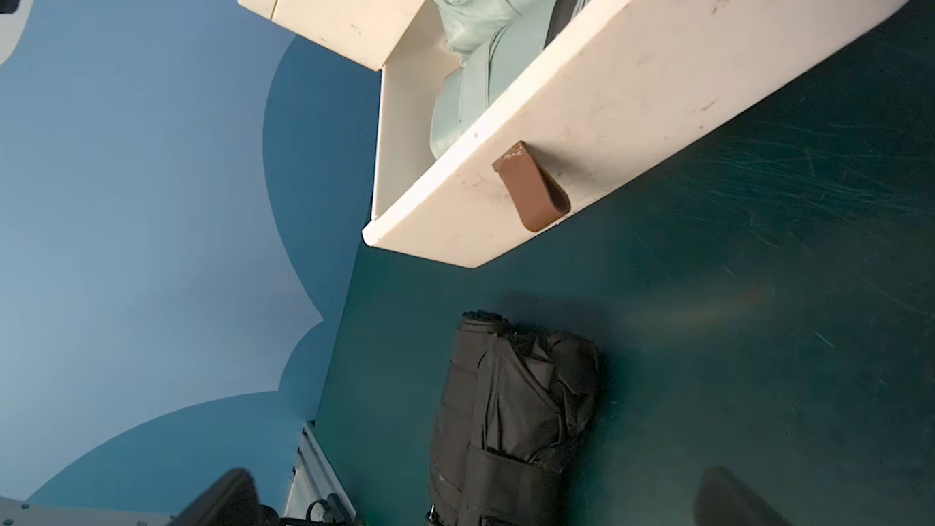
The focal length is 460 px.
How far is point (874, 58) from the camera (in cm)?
20.7
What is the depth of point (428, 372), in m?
0.484
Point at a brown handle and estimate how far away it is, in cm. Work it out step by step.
Location: (540, 199)
Edges: (506, 152), (553, 222)
Size in the image = √((553 - 506)² + (222 - 152)²) = 84 px
Actual size ≈ 3.7 cm
Distance = focal length × actual size / size in the image = 460 × 3.7 / 84 = 20.3 cm
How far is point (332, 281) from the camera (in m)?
0.835
